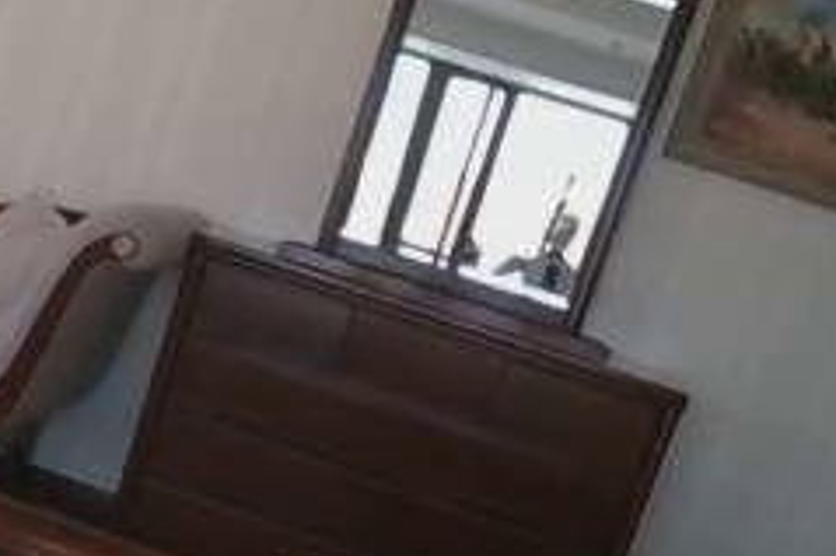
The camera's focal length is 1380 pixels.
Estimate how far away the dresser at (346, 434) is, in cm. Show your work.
Real span: about 114.9 cm
Opposite edges: (155, 368), (634, 535)
Span in the image = sqrt((634 - 155)^2 + (535 - 368)^2) = 507 px
Distance from the camera = focal length * real span / span in the image = 1380 * 114.9 / 507 = 312.7 cm
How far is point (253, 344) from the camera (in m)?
3.159
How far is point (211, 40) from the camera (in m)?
3.531
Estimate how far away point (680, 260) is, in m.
3.434
